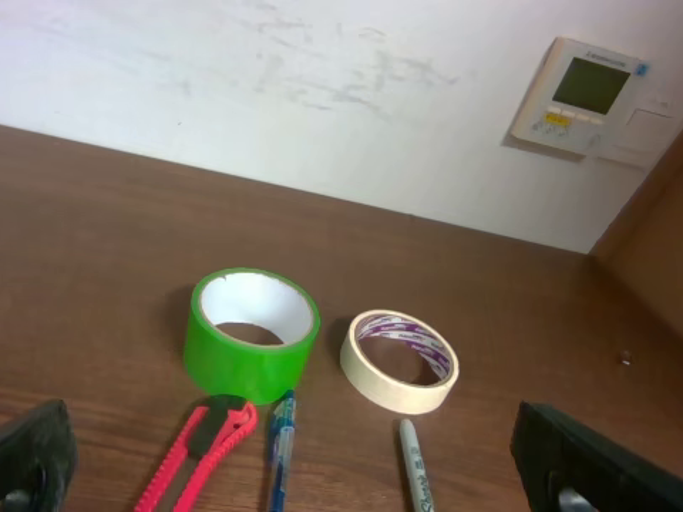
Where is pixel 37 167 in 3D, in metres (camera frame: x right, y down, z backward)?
(-0.333, -0.097, -0.473)

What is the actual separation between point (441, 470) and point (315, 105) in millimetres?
430

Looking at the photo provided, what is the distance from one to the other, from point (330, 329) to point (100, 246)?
0.218m

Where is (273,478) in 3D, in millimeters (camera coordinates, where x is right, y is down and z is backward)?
(-39, 127, -261)

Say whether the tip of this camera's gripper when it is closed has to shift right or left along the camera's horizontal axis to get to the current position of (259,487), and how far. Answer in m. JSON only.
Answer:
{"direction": "left", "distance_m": 0.038}

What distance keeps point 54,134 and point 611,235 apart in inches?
31.32

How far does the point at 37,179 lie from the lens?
45.1 centimetres

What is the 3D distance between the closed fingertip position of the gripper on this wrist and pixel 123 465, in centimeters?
20.1

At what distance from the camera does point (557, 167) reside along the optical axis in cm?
66.3

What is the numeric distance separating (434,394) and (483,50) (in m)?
0.422

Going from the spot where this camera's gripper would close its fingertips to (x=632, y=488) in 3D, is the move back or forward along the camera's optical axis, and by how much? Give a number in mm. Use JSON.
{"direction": "back", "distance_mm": 26}

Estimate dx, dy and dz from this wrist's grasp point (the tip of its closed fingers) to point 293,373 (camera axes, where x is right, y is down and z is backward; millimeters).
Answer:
(-23, 44, -214)

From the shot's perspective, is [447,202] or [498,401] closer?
[498,401]

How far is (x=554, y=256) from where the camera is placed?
2.309ft

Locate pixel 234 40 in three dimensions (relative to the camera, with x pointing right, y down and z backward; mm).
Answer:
(-124, -248, -518)

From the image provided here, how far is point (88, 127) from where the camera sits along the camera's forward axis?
54.8 cm

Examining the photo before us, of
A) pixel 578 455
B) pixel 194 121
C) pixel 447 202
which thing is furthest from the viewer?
pixel 447 202

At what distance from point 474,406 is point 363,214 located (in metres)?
0.314

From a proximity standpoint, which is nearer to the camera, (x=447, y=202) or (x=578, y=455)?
(x=578, y=455)

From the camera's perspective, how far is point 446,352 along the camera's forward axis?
1.261ft

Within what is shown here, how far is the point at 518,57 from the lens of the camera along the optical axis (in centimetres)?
57.4

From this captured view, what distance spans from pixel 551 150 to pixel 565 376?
0.330 metres

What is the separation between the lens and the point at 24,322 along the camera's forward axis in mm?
298

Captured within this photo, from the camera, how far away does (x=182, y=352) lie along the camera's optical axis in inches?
12.77

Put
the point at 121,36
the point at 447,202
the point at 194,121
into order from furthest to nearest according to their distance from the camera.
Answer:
the point at 447,202, the point at 194,121, the point at 121,36

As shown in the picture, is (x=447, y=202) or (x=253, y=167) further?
(x=447, y=202)

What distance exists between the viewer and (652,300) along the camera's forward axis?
66.1 cm
